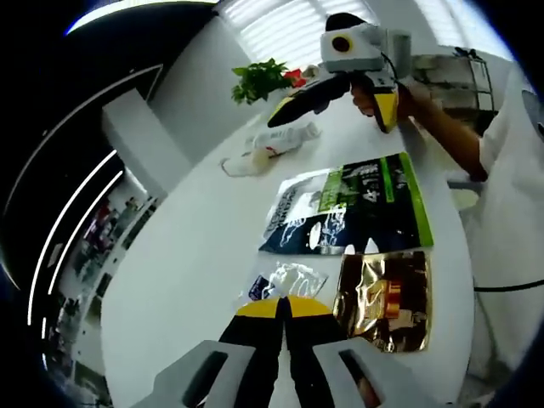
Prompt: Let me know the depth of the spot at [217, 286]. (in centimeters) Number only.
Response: 17.4

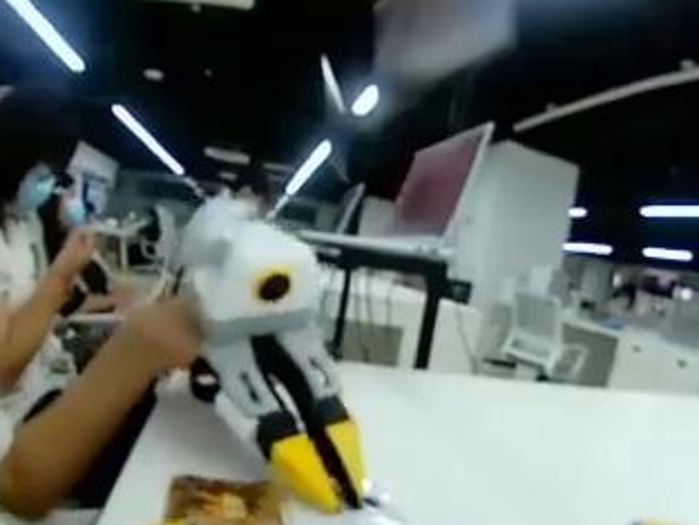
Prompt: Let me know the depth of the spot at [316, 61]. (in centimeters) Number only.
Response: 369.8

